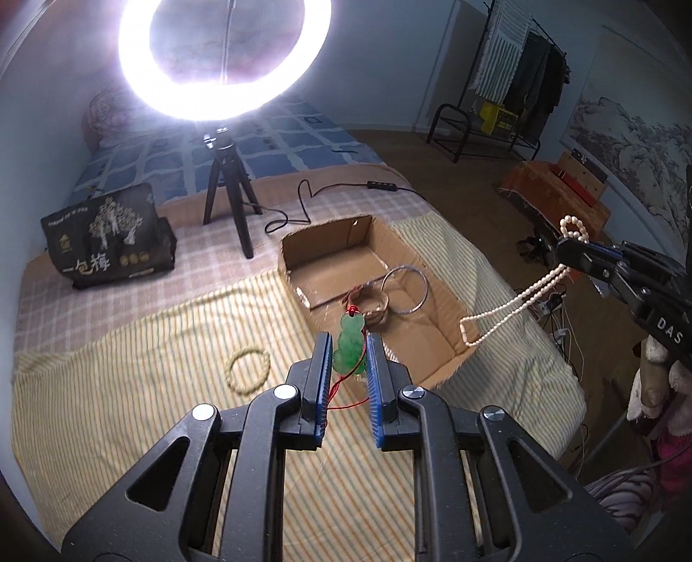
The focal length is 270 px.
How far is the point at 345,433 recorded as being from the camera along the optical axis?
26.3 centimetres

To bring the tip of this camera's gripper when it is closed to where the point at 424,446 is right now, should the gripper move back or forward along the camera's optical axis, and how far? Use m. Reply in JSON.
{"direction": "back", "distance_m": 0.073}

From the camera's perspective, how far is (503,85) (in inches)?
56.80

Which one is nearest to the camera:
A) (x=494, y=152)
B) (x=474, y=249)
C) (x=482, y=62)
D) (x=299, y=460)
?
(x=299, y=460)

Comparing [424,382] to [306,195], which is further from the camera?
[306,195]

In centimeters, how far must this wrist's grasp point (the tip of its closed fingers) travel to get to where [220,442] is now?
7.9

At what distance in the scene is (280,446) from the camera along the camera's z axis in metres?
0.067

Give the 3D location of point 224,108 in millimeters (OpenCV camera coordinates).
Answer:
(-152, -207, 261)

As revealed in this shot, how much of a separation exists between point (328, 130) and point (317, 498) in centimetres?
100.0

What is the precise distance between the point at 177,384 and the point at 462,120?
2.528 m

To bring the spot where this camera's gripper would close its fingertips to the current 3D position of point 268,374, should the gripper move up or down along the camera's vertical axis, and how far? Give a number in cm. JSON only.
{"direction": "down", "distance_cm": 8.6}

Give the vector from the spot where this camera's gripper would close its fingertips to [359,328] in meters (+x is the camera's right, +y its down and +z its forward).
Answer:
(0.006, -0.009, -0.005)

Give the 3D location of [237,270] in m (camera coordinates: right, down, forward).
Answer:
(-0.167, -0.005, 0.384)

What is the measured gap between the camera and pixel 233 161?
335 millimetres

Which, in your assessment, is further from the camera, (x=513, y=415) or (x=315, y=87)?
(x=315, y=87)

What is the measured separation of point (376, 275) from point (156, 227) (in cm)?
34.1

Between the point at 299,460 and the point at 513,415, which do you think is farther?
the point at 513,415

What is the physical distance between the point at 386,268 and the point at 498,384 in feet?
0.840

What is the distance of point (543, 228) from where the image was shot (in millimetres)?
1348

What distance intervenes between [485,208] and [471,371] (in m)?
1.309

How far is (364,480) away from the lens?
22.9cm

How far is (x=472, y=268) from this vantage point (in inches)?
18.59

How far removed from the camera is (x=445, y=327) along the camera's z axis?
1.179ft

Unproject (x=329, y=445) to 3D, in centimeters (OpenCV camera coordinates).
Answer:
(-1.9, 19.1, 25.1)

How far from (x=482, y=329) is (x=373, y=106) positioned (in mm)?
1872

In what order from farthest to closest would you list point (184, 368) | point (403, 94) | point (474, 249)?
point (403, 94) → point (474, 249) → point (184, 368)

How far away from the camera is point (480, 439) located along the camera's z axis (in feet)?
0.198
